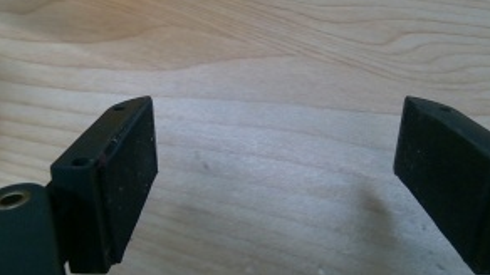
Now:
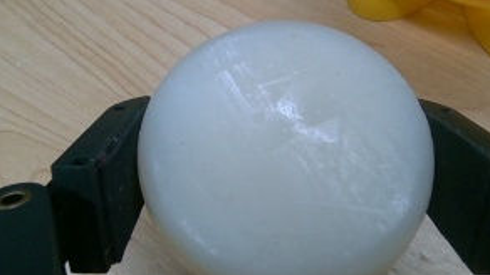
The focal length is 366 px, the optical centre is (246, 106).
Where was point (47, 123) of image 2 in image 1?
out of view
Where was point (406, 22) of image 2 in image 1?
out of view
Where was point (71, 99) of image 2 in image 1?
out of view
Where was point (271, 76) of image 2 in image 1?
out of view
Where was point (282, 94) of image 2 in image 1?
out of view
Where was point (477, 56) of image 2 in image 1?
out of view
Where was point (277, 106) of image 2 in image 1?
out of view
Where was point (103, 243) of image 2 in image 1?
on the gripper
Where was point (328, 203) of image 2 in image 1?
out of view
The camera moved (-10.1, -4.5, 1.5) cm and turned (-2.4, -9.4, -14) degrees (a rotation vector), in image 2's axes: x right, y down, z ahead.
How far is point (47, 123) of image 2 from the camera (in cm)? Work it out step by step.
In image 1: out of view, so can't triangulate
Estimated depth ≈ 14.9 cm
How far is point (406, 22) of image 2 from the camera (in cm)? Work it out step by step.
In image 1: out of view, so can't triangulate
Estimated depth ≈ 16.4 cm
